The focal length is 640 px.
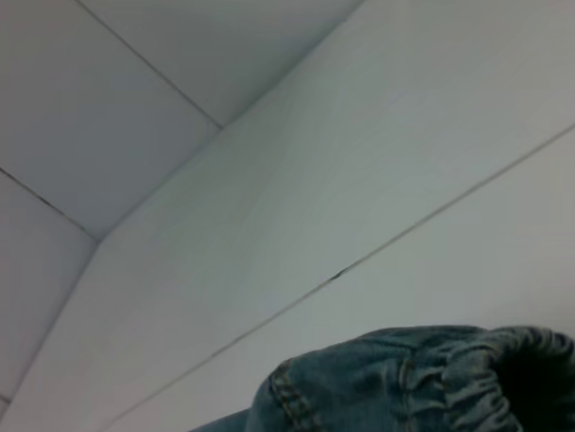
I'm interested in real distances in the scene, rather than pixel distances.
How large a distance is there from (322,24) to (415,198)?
52.2 cm

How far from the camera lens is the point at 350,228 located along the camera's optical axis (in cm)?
48.7

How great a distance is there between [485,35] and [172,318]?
405 millimetres

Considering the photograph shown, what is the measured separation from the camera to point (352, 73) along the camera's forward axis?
728mm

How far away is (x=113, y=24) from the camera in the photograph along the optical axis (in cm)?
93.9

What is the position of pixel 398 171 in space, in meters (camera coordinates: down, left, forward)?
(-0.034, -0.084, 0.487)

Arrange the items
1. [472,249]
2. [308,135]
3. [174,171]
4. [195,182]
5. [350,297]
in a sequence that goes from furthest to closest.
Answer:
[174,171] → [195,182] → [308,135] → [350,297] → [472,249]

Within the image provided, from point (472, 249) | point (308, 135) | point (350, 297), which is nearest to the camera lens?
point (472, 249)

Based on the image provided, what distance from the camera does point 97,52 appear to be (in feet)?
3.188

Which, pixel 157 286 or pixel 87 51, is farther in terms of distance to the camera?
pixel 87 51

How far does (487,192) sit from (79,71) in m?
0.787

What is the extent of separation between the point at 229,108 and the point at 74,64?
0.809ft

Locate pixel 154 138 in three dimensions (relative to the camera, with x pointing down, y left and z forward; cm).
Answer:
(-12.8, 22.1, 106.3)

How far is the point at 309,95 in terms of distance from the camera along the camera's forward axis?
31.50 inches

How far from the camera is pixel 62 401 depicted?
78.1cm

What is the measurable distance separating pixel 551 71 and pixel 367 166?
6.54 inches

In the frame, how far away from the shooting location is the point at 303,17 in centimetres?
89.5

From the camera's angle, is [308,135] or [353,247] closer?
[353,247]

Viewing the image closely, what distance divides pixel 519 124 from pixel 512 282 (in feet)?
0.427

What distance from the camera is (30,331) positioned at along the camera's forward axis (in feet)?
3.487

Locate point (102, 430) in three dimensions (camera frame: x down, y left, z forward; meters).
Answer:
(0.204, 0.176, 0.616)

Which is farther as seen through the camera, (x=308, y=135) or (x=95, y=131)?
(x=95, y=131)

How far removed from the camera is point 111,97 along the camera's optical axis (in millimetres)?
1021
